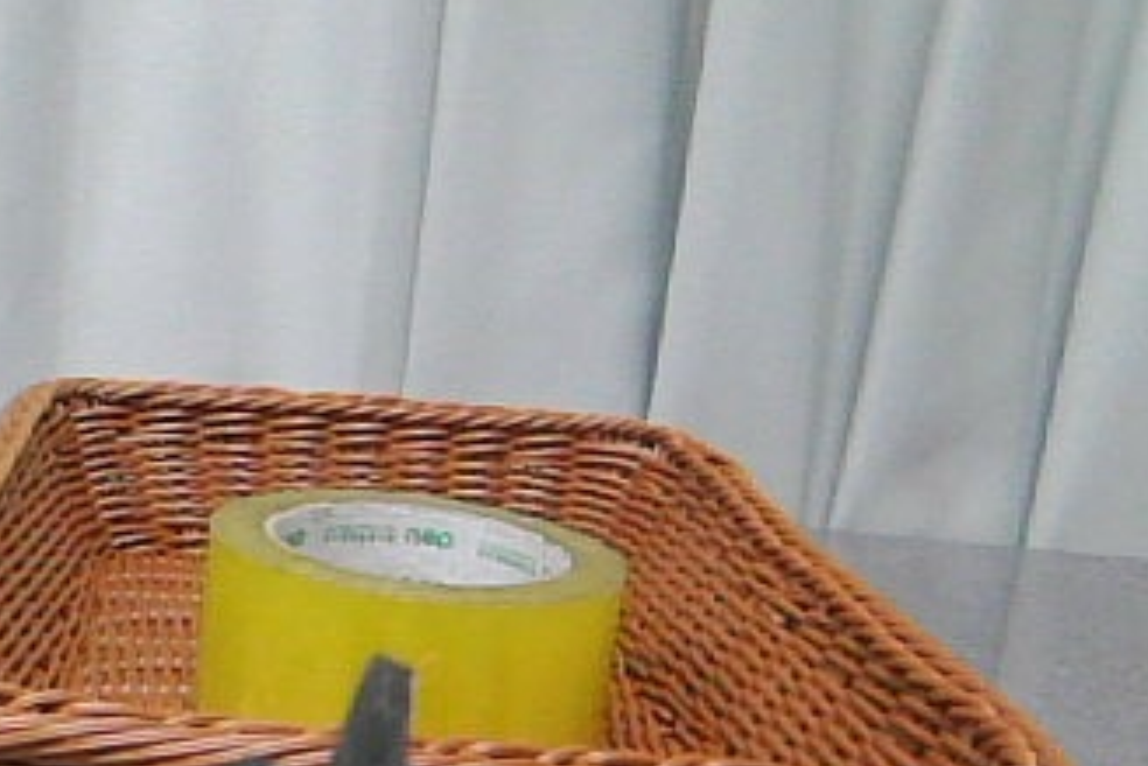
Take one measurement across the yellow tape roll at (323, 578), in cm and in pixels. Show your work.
Actual size ≈ 10.4 cm
Opposite edges: (203, 596), (615, 629)
Size in pixels = √((615 - 203)² + (629 - 596)²) = 413 px
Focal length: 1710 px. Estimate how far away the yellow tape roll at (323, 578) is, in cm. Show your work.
Distance = focal length × actual size / size in pixels = 1710 × 10.4 / 413 = 43.1 cm
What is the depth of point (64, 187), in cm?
77.1
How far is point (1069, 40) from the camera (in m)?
0.777
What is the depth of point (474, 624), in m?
0.406
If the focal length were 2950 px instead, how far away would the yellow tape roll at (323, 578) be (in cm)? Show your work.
Distance = focal length × actual size / size in pixels = 2950 × 10.4 / 413 = 74.3 cm
